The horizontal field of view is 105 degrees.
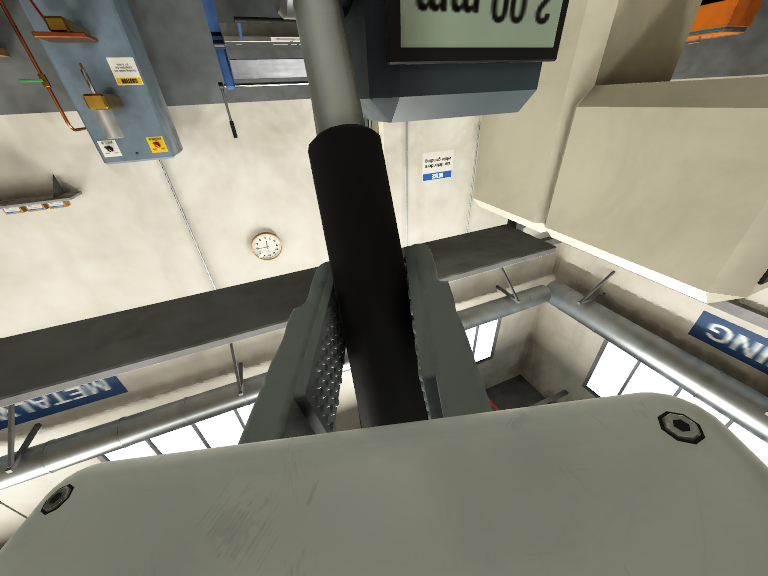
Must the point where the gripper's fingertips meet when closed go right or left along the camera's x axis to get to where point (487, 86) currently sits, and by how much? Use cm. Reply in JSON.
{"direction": "right", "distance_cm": 5.1}

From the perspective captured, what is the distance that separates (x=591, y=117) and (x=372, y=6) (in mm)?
341

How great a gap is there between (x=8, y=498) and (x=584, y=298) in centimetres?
750.3

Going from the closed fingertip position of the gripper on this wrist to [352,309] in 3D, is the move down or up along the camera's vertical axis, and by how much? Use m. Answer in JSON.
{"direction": "down", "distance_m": 0.022}

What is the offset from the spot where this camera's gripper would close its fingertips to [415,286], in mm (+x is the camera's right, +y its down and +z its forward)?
(14, 14, -46)

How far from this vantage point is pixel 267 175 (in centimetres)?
272.8

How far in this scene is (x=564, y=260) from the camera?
4906 mm

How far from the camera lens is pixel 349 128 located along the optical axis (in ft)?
0.32

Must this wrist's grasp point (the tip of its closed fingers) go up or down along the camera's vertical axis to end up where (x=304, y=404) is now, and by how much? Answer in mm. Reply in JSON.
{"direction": "down", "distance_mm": 43}

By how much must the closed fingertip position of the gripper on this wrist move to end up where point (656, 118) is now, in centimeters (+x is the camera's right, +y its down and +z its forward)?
(26.6, -14.9, 13.8)

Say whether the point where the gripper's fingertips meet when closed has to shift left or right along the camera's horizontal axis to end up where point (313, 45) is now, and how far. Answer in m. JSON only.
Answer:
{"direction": "left", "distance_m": 0.021}

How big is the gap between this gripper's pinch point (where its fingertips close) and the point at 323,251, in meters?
3.27

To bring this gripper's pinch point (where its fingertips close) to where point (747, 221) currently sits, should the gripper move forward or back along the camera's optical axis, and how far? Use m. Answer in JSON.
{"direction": "forward", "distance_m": 0.101}

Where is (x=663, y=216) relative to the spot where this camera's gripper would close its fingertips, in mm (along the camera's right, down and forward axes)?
(286, -58, 152)

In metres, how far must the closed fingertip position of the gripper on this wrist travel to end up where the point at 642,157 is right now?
0.33

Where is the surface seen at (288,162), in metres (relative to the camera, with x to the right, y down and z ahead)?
(-0.889, -1.168, 2.742)

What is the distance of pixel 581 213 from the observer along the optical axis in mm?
375

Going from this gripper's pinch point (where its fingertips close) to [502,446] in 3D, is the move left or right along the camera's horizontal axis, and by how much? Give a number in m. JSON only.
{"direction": "right", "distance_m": 0.020}

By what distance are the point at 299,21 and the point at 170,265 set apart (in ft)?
10.95

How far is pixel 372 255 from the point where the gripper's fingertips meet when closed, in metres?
0.05
